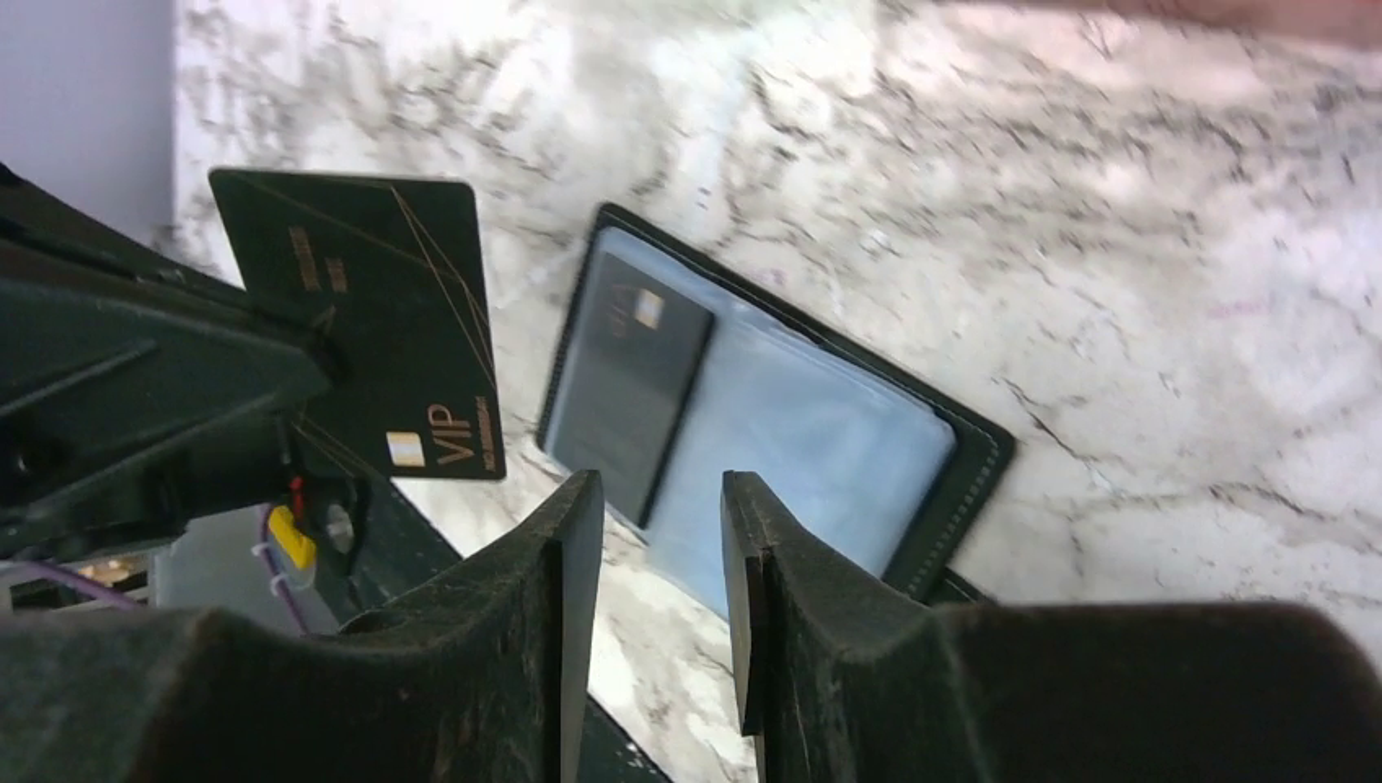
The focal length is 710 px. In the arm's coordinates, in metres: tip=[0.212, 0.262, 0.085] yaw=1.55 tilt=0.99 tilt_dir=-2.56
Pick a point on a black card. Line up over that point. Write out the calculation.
Black card: at (357, 245)
Spot straight below the gripper: (823, 439)
Offset right in the picture ≈ -0.055 m
Offset up in the picture ≈ 0.050 m
Picture right, in the arm's axes = (cos(yaw), sin(yaw)) = (cos(1.55), sin(1.55)) = (0.021, 1.000)
Picture up, in the arm's axes = (-sin(yaw), cos(yaw)) = (-1.000, 0.021)
Move = offset right * picture right + offset up * picture up = -0.055 * (0.021, 1.000) + 0.050 * (-1.000, 0.021) = (-0.051, -0.054) m
New position = tip + move = (0.212, 0.262) + (-0.051, -0.054) = (0.161, 0.208) m
Distance to move = sqrt((-0.051)^2 + (-0.054)^2) = 0.074 m
Lined up before moving (within 0.02 m)? 0.074 >= 0.02, so no
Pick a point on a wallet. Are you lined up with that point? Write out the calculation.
Wallet: at (708, 384)
Spot straight below the gripper: (823, 439)
Offset right in the picture ≈ -0.041 m
Offset up in the picture ≈ 0.013 m
Picture right, in the arm's axes = (cos(yaw), sin(yaw)) = (cos(1.55), sin(1.55)) = (0.021, 1.000)
Picture up, in the arm's axes = (-sin(yaw), cos(yaw)) = (-1.000, 0.021)
Move = offset right * picture right + offset up * picture up = -0.041 * (0.021, 1.000) + 0.013 * (-1.000, 0.021) = (-0.014, -0.041) m
New position = tip + move = (0.212, 0.262) + (-0.014, -0.041) = (0.198, 0.221) m
Distance to move = sqrt((-0.014)^2 + (-0.041)^2) = 0.043 m
Lined up (within 0.02 m)? 0.043 >= 0.02, so no
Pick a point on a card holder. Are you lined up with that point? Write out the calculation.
Card holder: at (952, 477)
Spot straight below the gripper: (823, 439)
Offset right in the picture ≈ 0.036 m
Offset up in the picture ≈ -0.007 m
Picture right, in the arm's axes = (cos(yaw), sin(yaw)) = (cos(1.55), sin(1.55)) = (0.021, 1.000)
Picture up, in the arm's axes = (-sin(yaw), cos(yaw)) = (-1.000, 0.021)
Move = offset right * picture right + offset up * picture up = 0.036 * (0.021, 1.000) + (-0.007) * (-1.000, 0.021) = (0.008, 0.036) m
New position = tip + move = (0.212, 0.262) + (0.008, 0.036) = (0.220, 0.298) m
Distance to move = sqrt(0.008^2 + 0.036^2) = 0.037 m
Lined up (within 0.02 m)? 0.037 >= 0.02, so no
